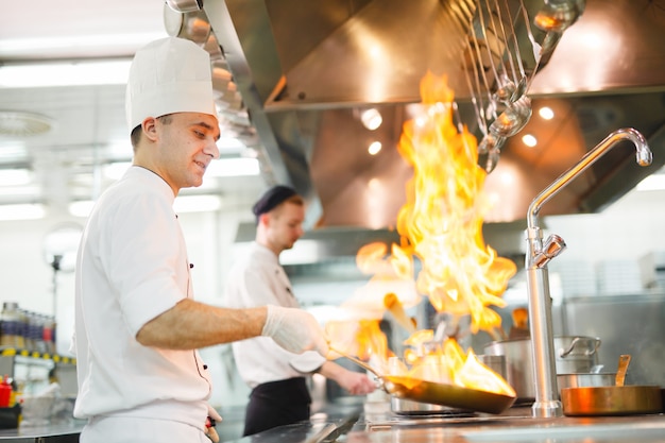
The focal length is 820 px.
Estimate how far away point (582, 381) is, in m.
2.191
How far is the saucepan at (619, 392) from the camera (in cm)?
190.4
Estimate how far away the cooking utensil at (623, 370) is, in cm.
209.3
